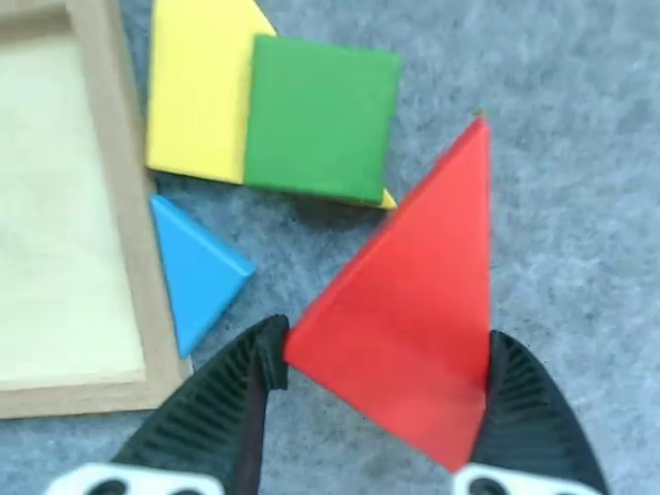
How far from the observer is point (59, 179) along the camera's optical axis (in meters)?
0.13

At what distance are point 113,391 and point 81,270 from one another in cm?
3.6

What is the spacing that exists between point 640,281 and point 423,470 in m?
0.08

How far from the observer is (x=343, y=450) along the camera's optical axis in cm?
14.4

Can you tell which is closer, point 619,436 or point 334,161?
point 334,161

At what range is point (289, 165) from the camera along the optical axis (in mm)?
111

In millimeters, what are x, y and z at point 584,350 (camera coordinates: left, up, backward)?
(-69, -29, -132)

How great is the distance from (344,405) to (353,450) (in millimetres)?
15

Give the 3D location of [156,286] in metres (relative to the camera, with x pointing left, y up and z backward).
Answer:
(0.051, -0.010, -0.128)

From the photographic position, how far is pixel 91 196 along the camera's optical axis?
0.428ft

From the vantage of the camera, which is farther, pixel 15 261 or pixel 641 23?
pixel 15 261

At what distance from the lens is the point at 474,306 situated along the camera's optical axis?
105 mm

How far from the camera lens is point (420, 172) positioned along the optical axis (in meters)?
0.12

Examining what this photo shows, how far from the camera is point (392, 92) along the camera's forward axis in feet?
0.35

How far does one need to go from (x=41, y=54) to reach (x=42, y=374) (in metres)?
0.09

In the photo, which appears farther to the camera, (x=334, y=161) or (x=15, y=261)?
(x=15, y=261)

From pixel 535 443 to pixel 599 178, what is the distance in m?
0.07

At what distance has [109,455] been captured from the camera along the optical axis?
0.491 ft

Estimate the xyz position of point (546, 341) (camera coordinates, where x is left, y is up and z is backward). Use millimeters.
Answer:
(-58, -27, -133)

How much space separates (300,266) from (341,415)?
48 millimetres

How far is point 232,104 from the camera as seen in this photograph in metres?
0.12
